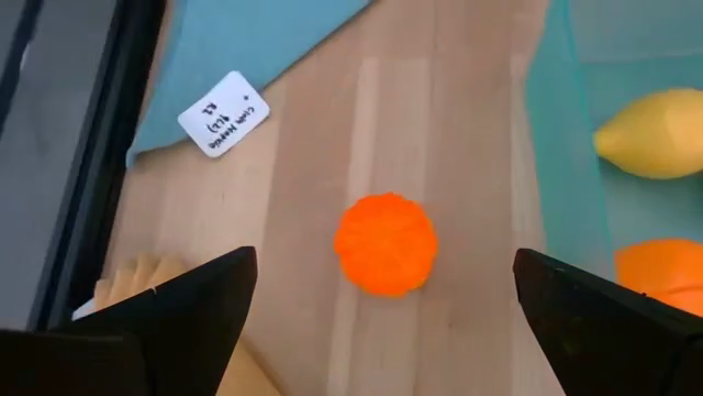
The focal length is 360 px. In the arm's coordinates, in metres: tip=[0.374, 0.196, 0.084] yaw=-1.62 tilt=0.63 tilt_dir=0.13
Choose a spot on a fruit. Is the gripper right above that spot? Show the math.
Fruit: at (385, 244)
Spot straight below the gripper: (393, 275)
Gap right in the picture ≈ -0.003 m
Gap up in the picture ≈ 0.014 m
Picture right, in the arm's axes = (cos(yaw), sin(yaw)) = (cos(-1.62), sin(-1.62)) = (-0.049, -0.999)
Picture up, in the arm's axes = (-sin(yaw), cos(yaw)) = (0.999, -0.049)
Move = gap right × picture right + gap up × picture up = -0.003 × (-0.049, -0.999) + 0.014 × (0.999, -0.049) = (0.014, 0.002) m
New position = tip + move = (0.374, 0.196) + (0.014, 0.002) = (0.388, 0.198) m
Distance to move = √(0.014² + 0.002²) = 0.014 m
Lined up (within 0.02 m)? 0.014 < 0.02, so yes
